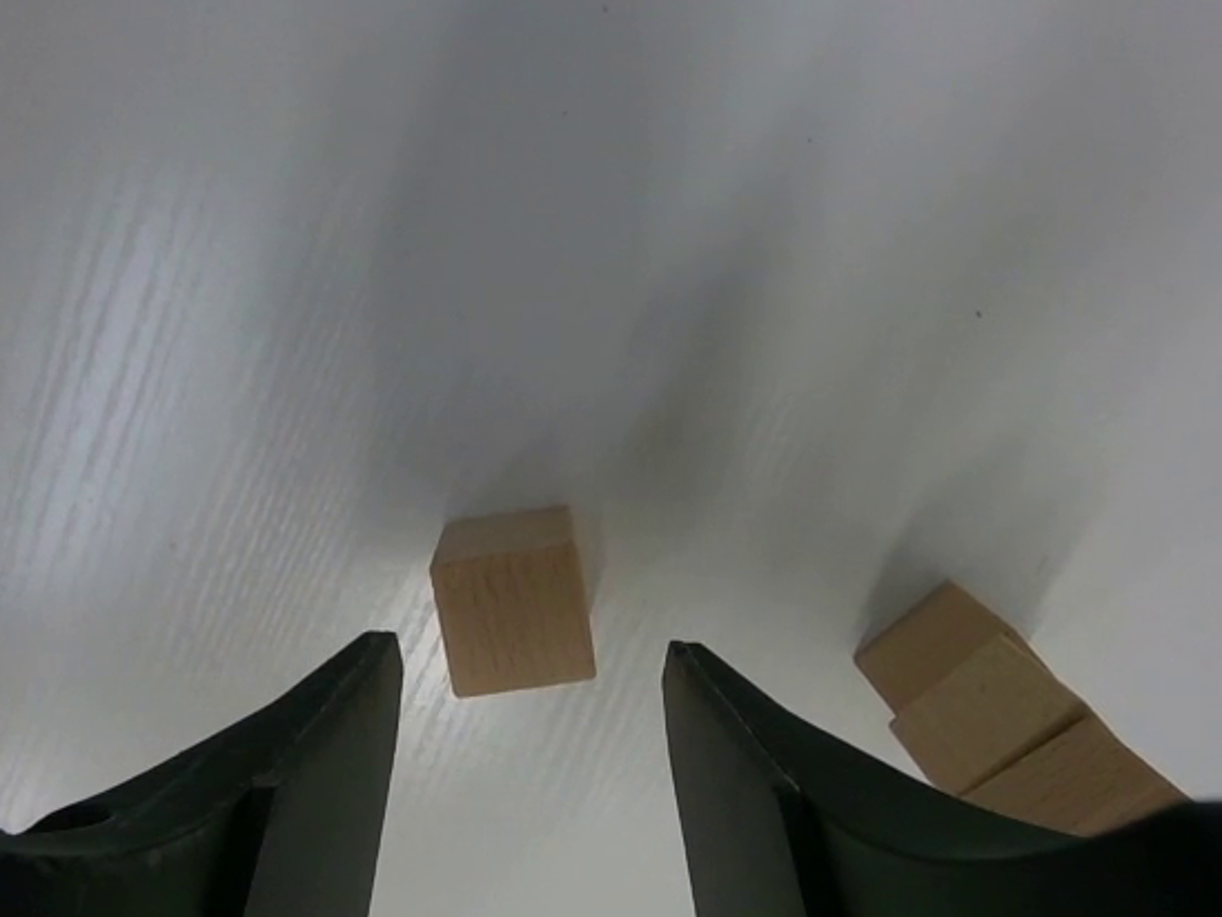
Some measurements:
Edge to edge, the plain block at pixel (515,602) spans 29 millimetres.
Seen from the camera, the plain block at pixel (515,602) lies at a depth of 174 millimetres.
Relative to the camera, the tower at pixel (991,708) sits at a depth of 166 millimetres.
